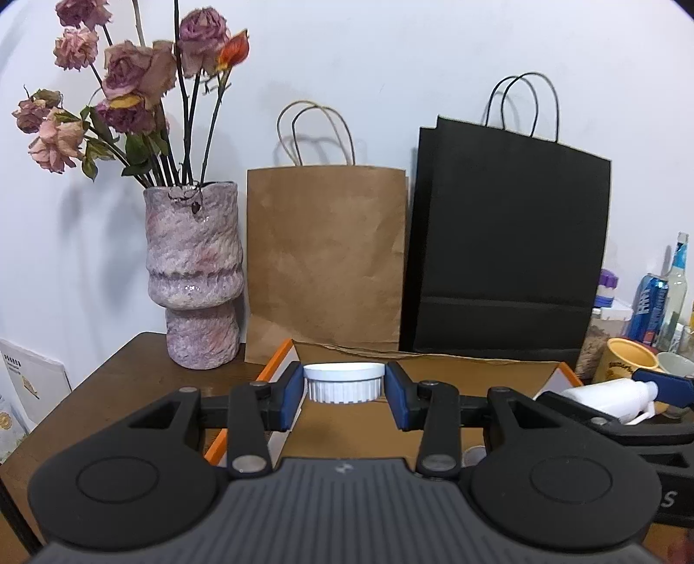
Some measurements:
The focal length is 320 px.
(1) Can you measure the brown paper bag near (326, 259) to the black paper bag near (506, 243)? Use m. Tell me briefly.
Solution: It's about 0.216 m.
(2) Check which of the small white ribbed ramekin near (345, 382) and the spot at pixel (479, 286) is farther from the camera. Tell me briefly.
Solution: The farther one is the spot at pixel (479, 286).
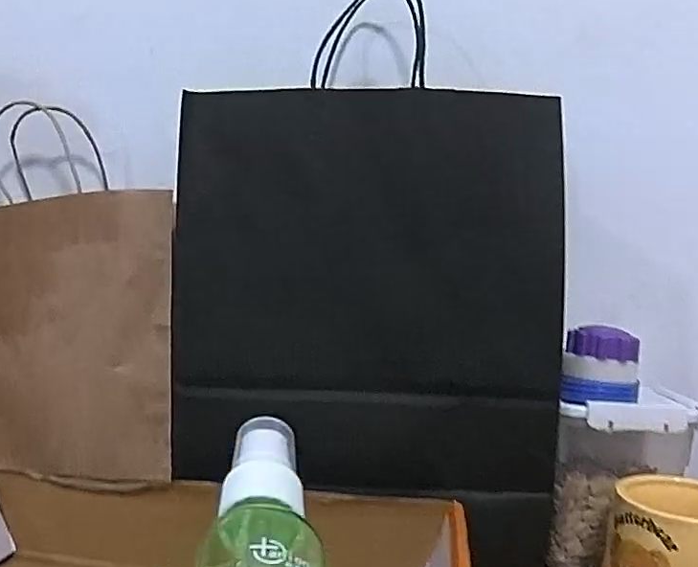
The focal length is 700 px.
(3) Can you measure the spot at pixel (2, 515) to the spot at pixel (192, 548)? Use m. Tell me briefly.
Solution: It's about 0.148 m.
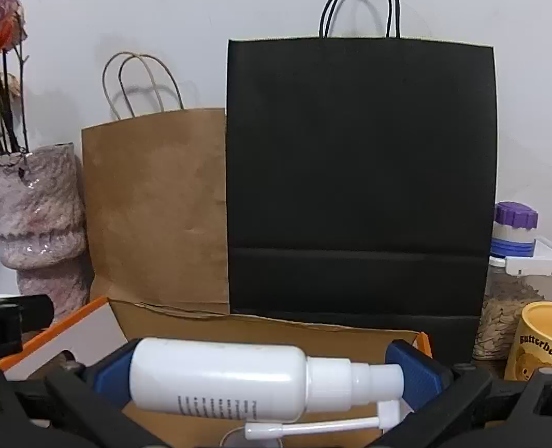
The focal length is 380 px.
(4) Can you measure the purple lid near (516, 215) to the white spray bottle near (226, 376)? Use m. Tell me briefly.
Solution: It's about 0.341 m.
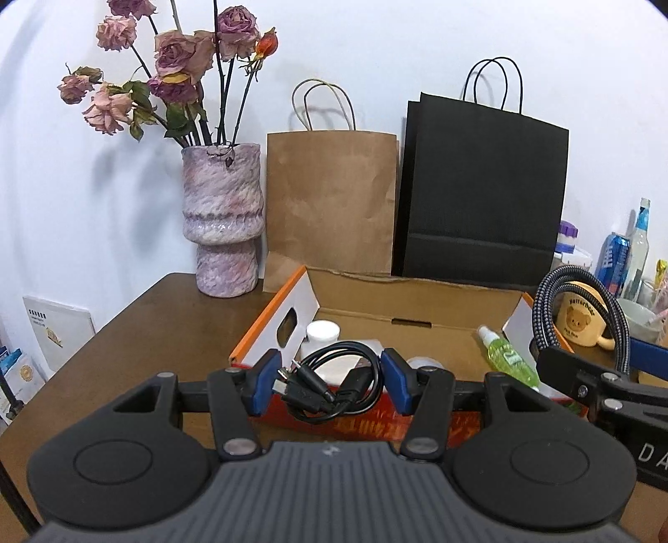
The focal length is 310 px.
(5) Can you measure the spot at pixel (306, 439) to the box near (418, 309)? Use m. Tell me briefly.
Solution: It's about 0.256 m.
